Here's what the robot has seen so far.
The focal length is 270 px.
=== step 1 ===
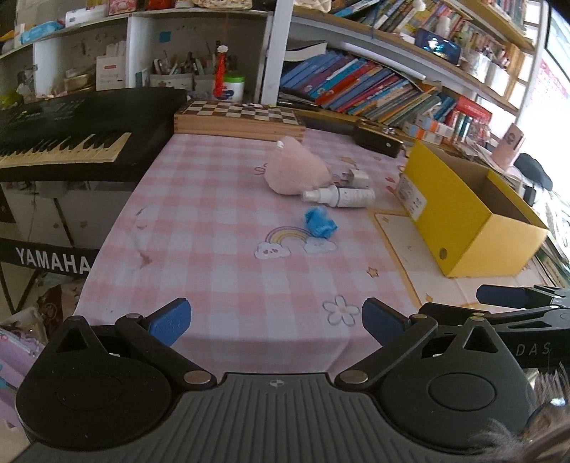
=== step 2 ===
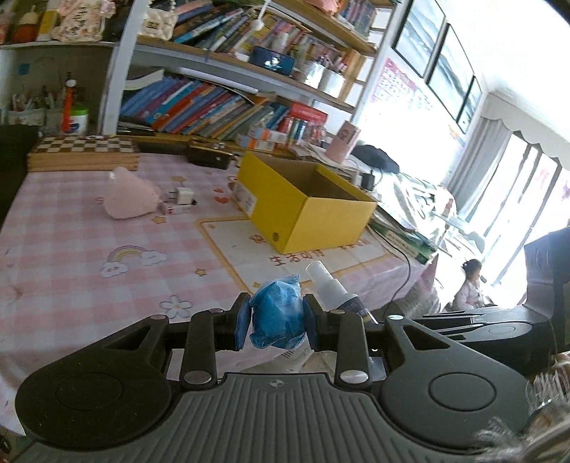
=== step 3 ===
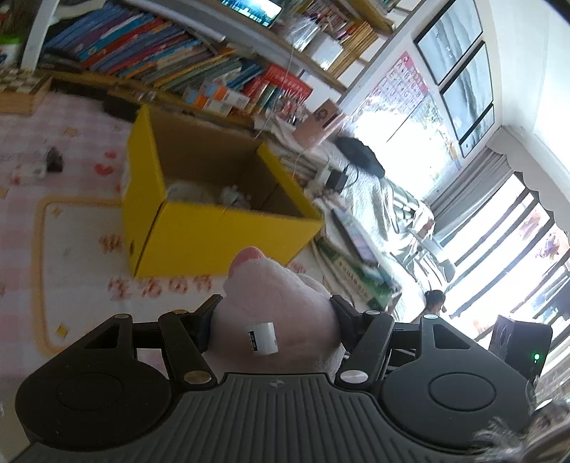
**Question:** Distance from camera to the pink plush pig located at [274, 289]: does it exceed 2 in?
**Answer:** yep

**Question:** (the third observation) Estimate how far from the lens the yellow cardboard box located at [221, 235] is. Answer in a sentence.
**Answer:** Seen from the camera, the yellow cardboard box located at [221, 235] lies at a depth of 11.1 in.

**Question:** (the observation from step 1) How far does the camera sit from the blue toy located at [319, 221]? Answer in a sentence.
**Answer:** The blue toy located at [319, 221] has a depth from the camera of 13.0 in.

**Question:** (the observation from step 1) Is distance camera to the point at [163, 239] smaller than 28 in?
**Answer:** yep

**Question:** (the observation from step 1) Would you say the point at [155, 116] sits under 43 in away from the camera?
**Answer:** yep

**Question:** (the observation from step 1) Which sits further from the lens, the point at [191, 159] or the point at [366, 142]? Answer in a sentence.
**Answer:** Seen from the camera, of the point at [366, 142] and the point at [191, 159] the further one is the point at [366, 142].

